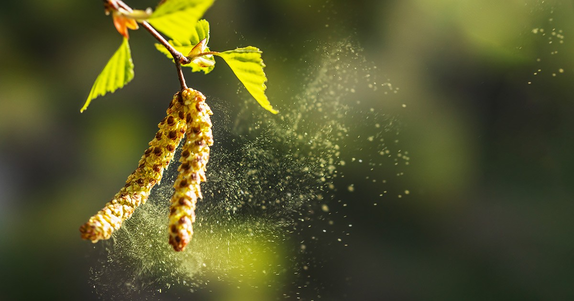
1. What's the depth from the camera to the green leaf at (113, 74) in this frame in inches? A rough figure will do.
9
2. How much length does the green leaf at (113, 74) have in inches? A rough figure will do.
1
